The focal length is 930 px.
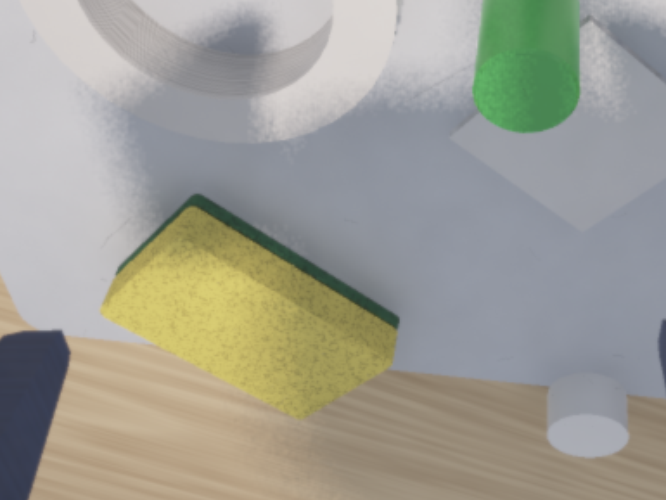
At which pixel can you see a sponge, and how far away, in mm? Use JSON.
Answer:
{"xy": [249, 310], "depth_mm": 372}

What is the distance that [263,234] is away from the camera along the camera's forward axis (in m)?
0.37

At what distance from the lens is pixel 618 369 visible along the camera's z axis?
0.40 meters

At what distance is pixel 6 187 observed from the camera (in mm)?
383

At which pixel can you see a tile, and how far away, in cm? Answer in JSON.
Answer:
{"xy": [602, 137], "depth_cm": 30.5}

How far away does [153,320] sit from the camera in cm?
38.8

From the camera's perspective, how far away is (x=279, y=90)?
0.948 feet

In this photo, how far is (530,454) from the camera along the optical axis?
0.47 m

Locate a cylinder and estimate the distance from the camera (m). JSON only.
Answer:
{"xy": [530, 26], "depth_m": 0.217}

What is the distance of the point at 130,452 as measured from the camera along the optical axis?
535 millimetres

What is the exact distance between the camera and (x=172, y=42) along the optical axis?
30.7 centimetres
